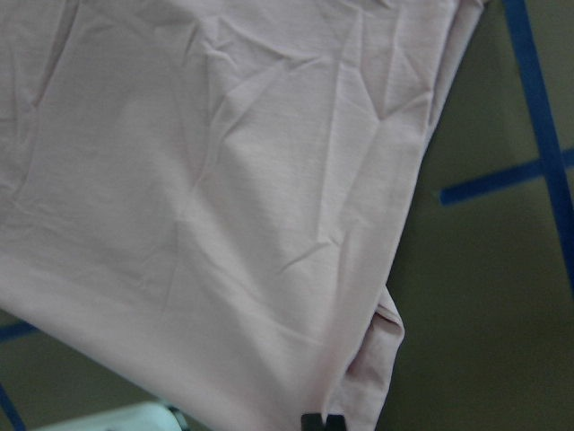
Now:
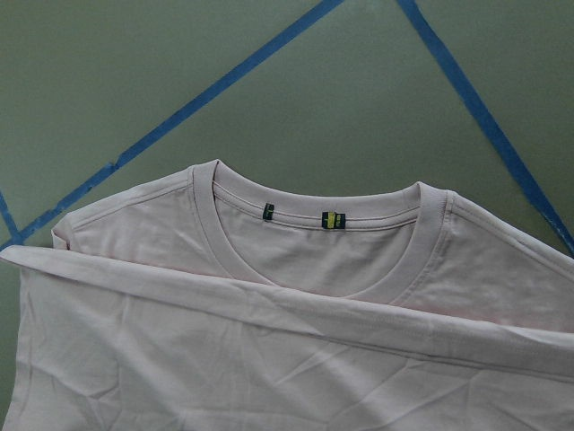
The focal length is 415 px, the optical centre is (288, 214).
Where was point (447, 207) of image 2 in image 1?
out of view
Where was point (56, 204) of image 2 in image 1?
out of view
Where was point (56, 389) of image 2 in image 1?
out of view
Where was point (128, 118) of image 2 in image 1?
out of view
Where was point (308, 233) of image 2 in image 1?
out of view
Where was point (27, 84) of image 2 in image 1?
out of view
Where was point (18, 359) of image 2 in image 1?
out of view
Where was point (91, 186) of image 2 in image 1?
out of view
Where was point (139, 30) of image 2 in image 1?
out of view
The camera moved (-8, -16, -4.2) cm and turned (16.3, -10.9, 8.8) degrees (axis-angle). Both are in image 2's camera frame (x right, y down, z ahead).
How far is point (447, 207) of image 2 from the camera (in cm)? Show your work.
Same point in image 1: out of view, so can't triangulate
Depth ≈ 27.8 cm
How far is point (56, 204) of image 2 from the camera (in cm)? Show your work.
Same point in image 1: out of view, so can't triangulate
Depth ≈ 37.6 cm
